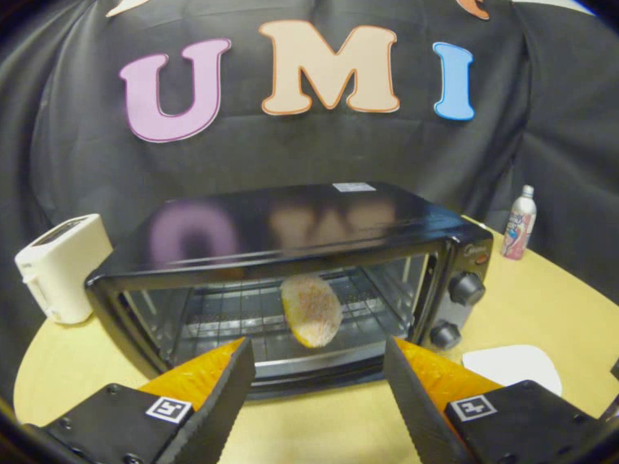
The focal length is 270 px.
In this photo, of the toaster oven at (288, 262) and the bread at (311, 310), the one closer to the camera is the toaster oven.
